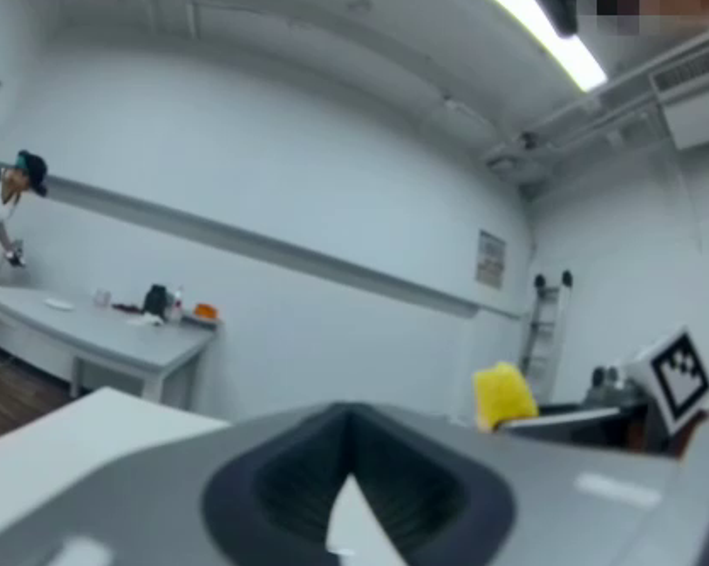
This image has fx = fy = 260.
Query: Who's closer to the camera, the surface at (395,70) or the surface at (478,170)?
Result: the surface at (395,70)
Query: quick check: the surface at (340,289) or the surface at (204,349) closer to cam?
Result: the surface at (204,349)
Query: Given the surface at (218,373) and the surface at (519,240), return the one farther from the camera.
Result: the surface at (519,240)
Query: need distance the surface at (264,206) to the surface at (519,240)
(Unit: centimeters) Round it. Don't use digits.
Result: two hundred seventy-seven centimetres
